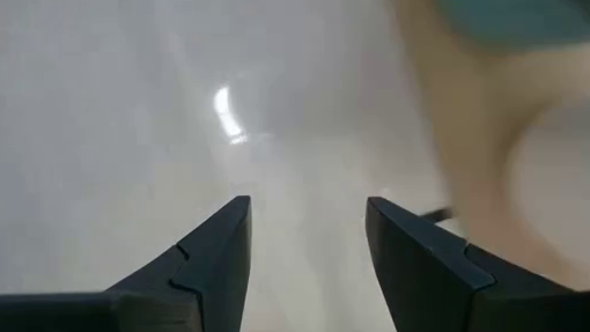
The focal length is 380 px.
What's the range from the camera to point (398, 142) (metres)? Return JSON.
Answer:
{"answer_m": 0.348}
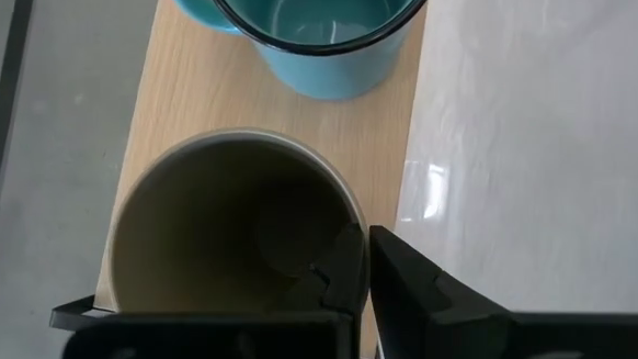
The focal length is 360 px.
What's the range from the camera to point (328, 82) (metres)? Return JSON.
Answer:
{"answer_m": 0.166}
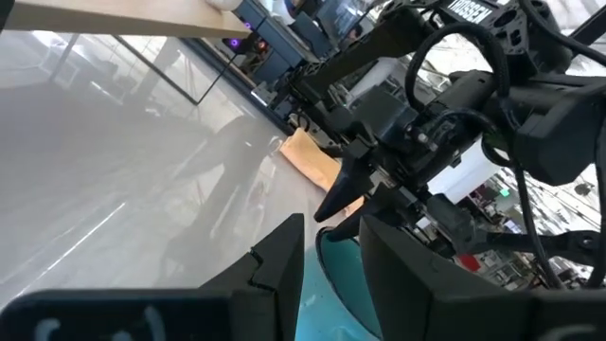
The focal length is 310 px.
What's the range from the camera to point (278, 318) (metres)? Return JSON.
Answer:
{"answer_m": 0.060}
